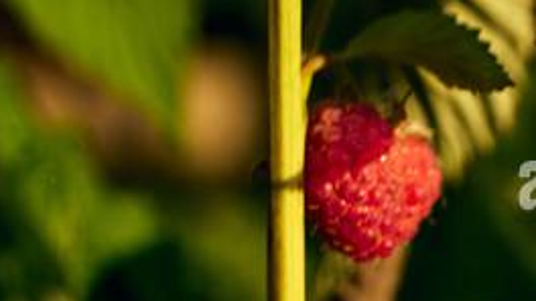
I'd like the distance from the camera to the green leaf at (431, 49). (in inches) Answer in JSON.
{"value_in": 13.2}

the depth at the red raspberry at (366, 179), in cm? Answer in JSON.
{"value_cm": 32.6}

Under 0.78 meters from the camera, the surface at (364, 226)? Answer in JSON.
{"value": true}

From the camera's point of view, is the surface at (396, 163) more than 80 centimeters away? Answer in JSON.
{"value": false}

